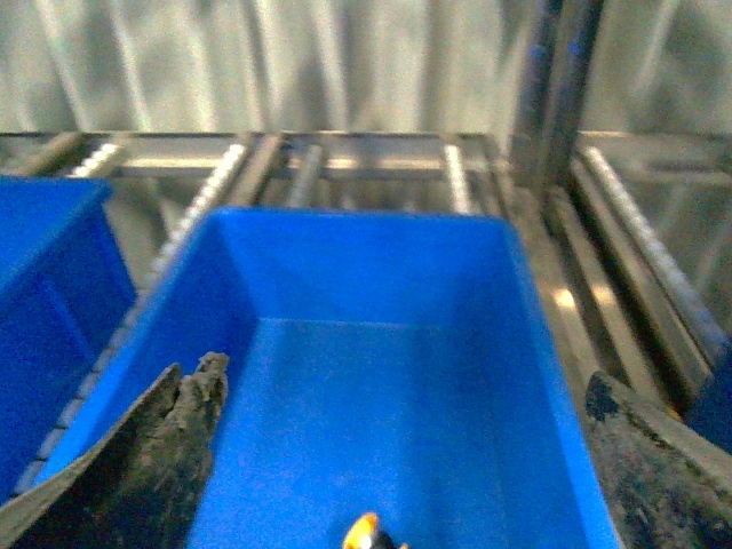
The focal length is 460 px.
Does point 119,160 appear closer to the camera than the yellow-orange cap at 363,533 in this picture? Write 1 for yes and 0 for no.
0
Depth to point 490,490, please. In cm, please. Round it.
44
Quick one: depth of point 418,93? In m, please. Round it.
0.95
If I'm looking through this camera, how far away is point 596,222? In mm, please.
791
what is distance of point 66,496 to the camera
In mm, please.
63
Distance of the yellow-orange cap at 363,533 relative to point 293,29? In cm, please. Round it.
92
